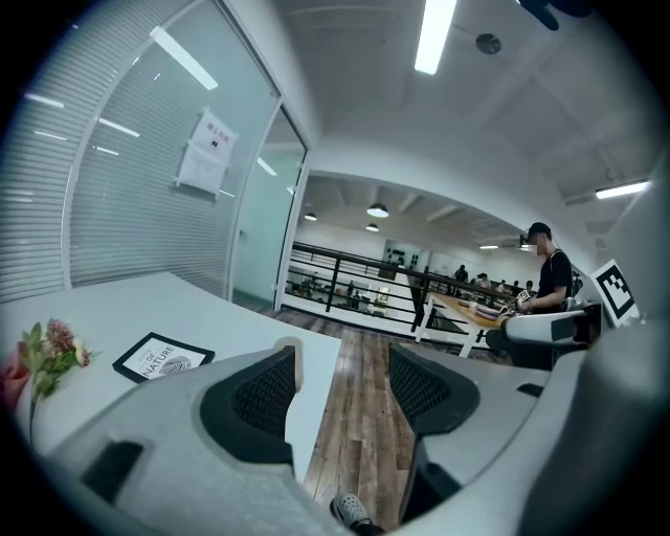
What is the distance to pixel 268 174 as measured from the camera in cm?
138.9

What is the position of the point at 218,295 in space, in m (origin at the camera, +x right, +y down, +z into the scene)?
(-0.995, 0.228, 1.110)

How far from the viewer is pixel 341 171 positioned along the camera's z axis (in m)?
2.071

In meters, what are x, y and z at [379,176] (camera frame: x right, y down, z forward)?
(0.566, -1.292, 2.007)

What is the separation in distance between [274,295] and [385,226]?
10.011 ft

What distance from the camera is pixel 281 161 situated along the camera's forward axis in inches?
59.46

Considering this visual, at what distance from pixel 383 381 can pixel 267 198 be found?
6.987 feet

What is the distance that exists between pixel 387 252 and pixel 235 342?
153.56 inches

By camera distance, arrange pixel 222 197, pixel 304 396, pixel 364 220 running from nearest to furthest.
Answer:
pixel 304 396
pixel 222 197
pixel 364 220

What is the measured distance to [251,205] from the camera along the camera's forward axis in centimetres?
130.6

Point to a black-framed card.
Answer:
(161, 358)

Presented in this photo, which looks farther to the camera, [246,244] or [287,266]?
[287,266]

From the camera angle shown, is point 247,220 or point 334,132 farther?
point 334,132

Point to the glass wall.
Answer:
(126, 220)

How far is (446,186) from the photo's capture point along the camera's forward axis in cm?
188.5

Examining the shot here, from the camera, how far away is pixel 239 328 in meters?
0.438

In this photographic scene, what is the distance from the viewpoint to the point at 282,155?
1.479 metres

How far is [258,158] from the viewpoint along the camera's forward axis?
1.102 meters

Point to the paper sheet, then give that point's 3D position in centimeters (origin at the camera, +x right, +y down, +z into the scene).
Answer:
(208, 153), at (-79.1, -69.9, 67.0)

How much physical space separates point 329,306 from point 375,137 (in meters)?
2.675
